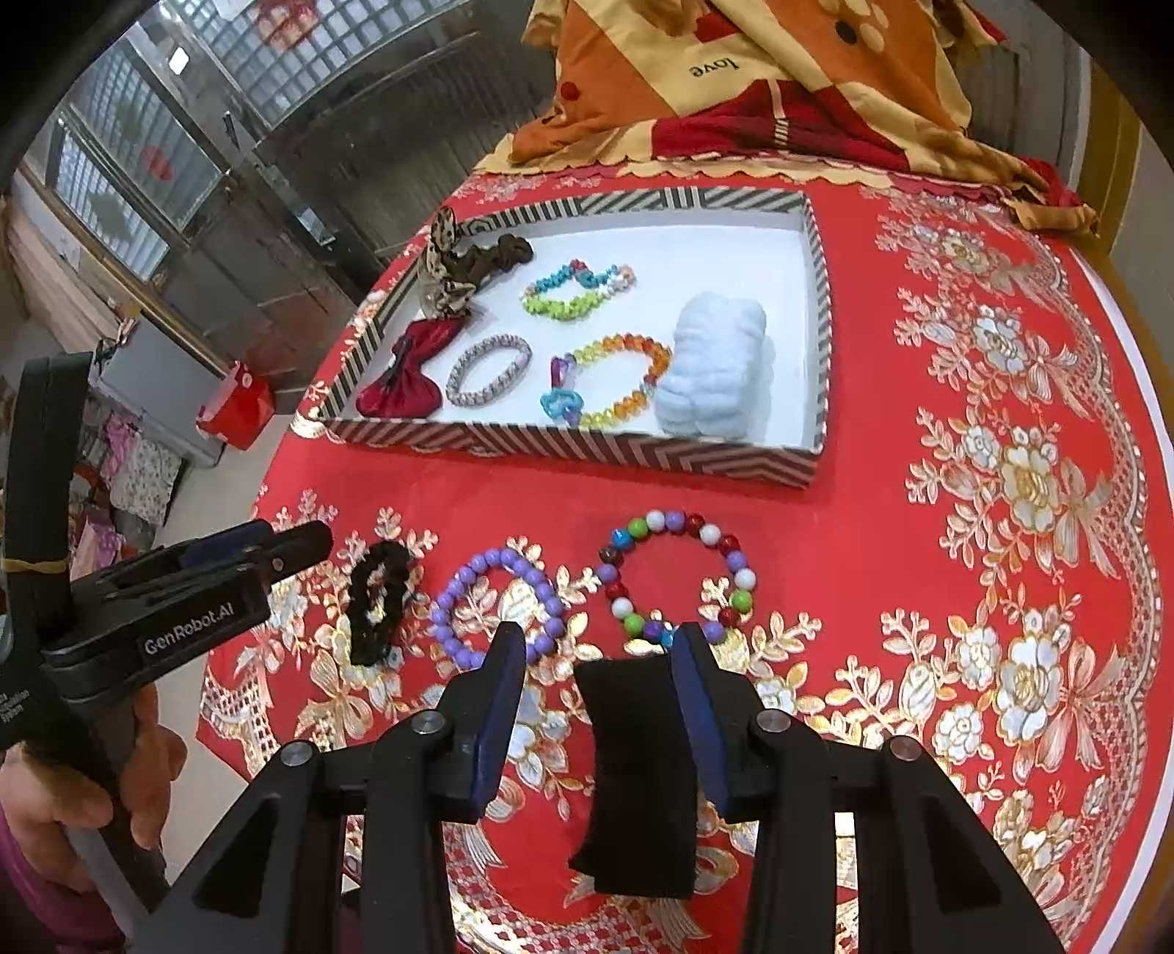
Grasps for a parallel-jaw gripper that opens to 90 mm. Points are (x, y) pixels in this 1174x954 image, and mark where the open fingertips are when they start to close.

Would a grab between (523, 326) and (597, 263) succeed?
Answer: Yes

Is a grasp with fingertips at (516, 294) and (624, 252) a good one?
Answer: No

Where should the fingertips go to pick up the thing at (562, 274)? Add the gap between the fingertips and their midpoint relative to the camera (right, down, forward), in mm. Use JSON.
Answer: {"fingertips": [[521, 316], [636, 270]], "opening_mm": 90, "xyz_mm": [-10, -165, 296]}

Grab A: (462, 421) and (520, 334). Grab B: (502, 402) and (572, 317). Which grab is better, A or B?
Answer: A

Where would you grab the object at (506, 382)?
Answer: [[456, 421], [533, 336]]

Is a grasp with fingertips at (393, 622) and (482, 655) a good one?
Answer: No

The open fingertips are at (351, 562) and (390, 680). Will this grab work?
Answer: Yes

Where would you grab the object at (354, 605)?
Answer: [[340, 608], [429, 593]]

